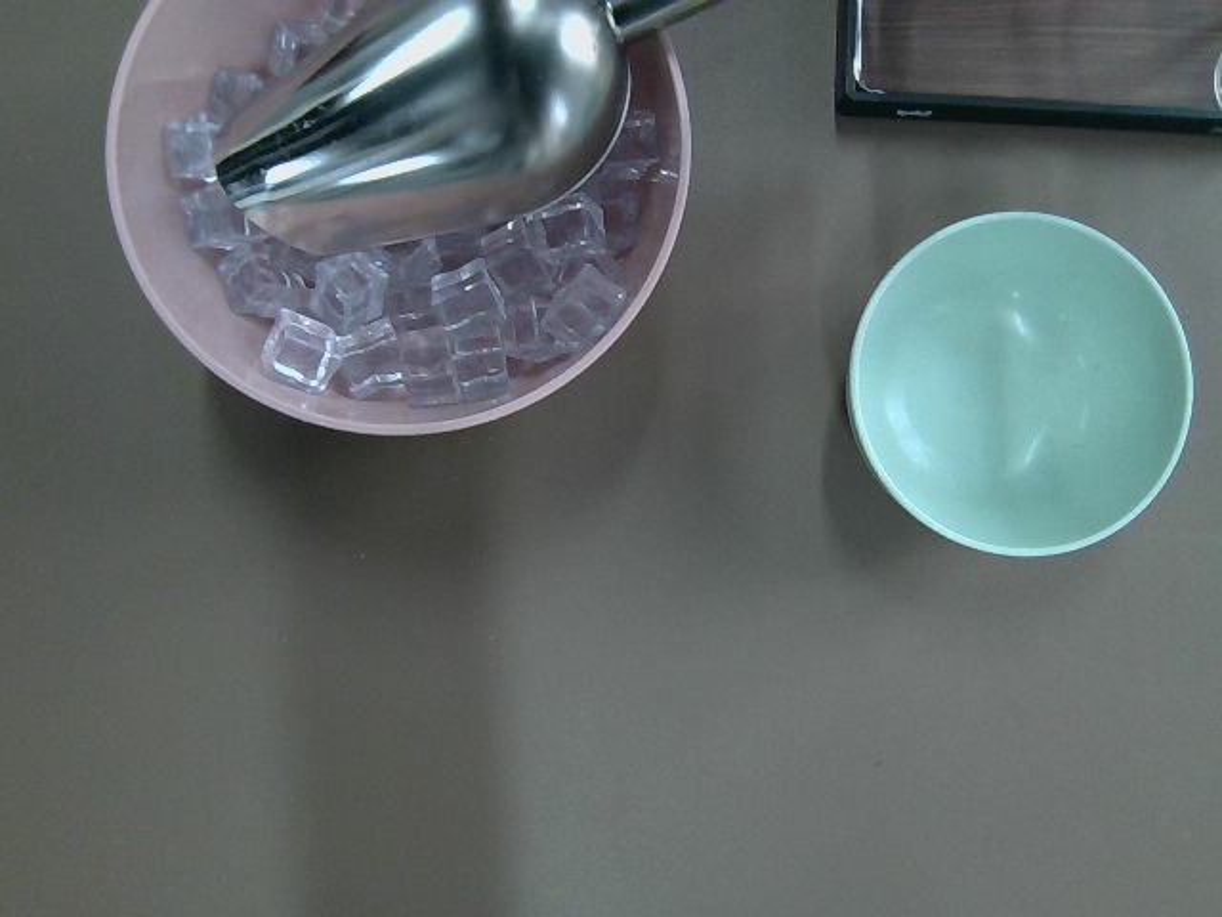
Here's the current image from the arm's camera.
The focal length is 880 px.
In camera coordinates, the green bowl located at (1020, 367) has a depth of 39.0 cm.
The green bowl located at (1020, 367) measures 13.4 cm across.
